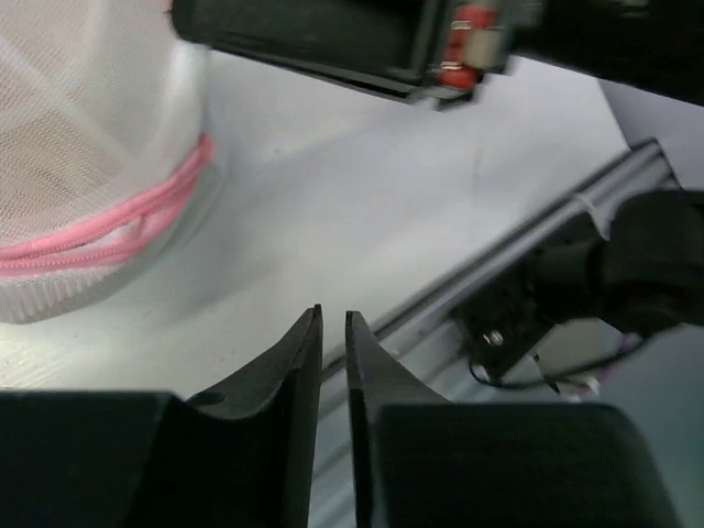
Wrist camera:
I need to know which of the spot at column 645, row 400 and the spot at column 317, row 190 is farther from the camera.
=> the spot at column 645, row 400
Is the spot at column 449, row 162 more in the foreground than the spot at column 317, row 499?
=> no
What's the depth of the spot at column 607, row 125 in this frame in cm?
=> 48.2 centimeters
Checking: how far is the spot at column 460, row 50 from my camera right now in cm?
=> 11.1 centimeters
